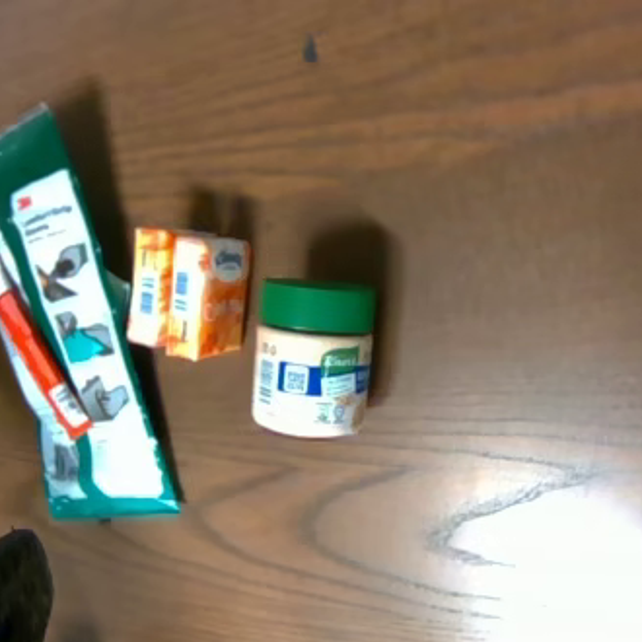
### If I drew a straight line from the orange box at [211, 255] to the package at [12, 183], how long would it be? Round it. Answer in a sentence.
The distance separating the orange box at [211, 255] and the package at [12, 183] is roughly 19cm.

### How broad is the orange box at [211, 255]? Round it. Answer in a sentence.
A grasp on the orange box at [211, 255] requires a jaw opening of about 5cm.

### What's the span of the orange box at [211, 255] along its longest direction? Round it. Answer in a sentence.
Measured along its longest side, the orange box at [211, 255] is about 7cm.

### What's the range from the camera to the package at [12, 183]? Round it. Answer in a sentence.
Along the camera's viewing axis, the package at [12, 183] is 45cm out.

